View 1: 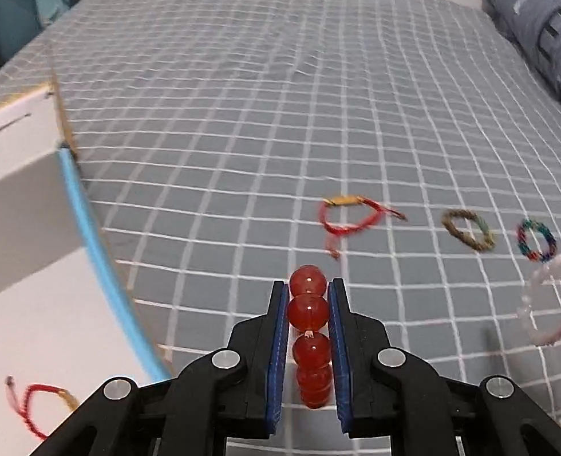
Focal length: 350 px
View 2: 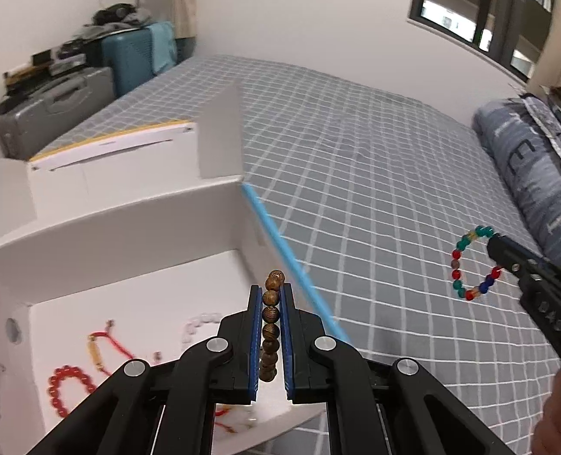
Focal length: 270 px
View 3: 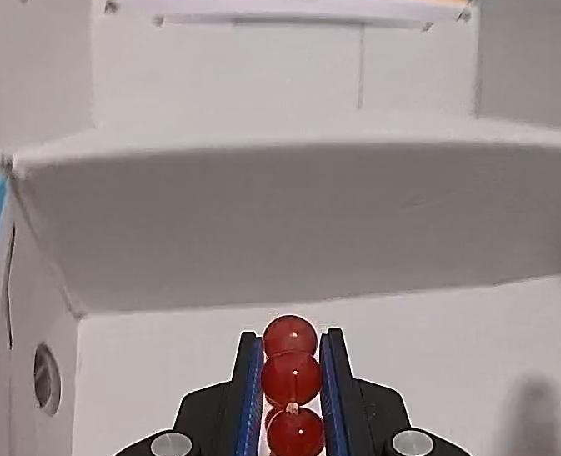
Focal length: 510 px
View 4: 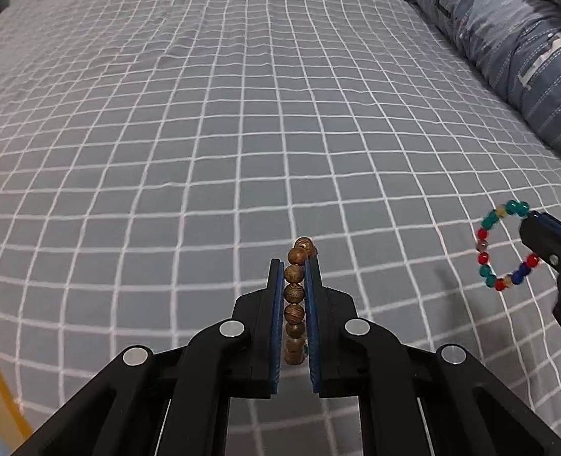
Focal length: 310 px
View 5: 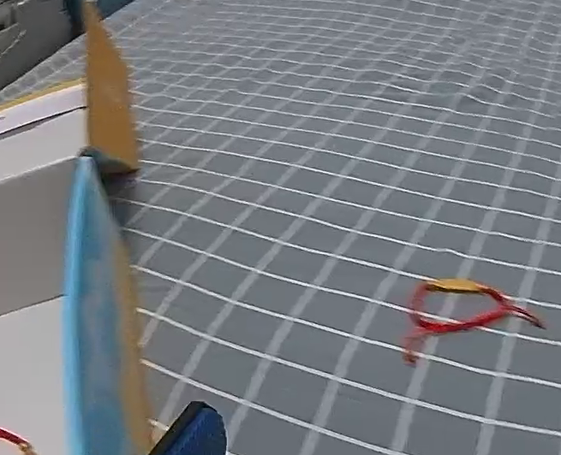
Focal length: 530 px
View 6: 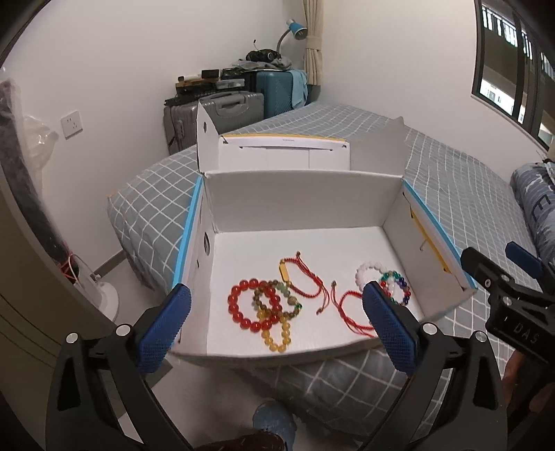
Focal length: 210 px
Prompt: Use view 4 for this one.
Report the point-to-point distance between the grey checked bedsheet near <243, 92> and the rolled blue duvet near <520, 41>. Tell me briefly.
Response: roughly 529 millimeters

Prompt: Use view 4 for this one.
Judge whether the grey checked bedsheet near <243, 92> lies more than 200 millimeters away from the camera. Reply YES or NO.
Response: YES

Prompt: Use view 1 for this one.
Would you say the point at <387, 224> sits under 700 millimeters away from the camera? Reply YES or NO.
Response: YES

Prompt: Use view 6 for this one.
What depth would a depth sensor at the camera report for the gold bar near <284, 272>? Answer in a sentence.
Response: Its depth is about 309 millimeters.

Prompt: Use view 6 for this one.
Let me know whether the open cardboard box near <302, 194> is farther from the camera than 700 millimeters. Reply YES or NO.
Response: NO

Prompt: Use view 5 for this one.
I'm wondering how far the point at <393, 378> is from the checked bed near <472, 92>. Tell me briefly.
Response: Estimated: 453 millimeters.

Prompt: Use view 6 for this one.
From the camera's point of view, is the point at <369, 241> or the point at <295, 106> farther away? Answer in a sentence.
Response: The point at <295, 106> sits farther back.

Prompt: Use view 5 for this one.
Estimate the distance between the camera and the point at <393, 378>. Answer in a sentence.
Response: It's roughly 321 millimeters from the lens.

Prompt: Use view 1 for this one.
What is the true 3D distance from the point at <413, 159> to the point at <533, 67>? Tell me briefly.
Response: Around 695 millimeters.

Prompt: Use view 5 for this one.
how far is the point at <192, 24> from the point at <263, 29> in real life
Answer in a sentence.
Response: I'd say 159 millimeters.

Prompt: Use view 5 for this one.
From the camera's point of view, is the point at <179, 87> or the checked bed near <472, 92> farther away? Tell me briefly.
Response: The point at <179, 87>, I'd say.

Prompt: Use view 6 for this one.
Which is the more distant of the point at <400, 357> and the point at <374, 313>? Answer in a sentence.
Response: The point at <374, 313> is further away.

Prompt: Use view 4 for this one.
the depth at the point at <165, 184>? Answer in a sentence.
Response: Its depth is about 291 millimeters.

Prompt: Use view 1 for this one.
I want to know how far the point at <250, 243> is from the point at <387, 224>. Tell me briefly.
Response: Looks like 145 millimeters.

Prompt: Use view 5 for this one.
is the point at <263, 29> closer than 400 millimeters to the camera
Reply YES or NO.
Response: NO

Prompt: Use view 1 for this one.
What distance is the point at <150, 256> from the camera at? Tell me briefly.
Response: Looks like 325 millimeters.

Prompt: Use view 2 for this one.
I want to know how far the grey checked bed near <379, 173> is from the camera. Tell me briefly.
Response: Around 614 millimeters.

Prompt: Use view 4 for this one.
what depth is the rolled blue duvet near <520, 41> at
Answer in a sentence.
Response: I'd say 368 millimeters.

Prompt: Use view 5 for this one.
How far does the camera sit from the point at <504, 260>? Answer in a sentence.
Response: The point at <504, 260> sits about 391 millimeters away.

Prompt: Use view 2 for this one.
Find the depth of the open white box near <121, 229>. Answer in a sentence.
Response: I'd say 239 millimeters.

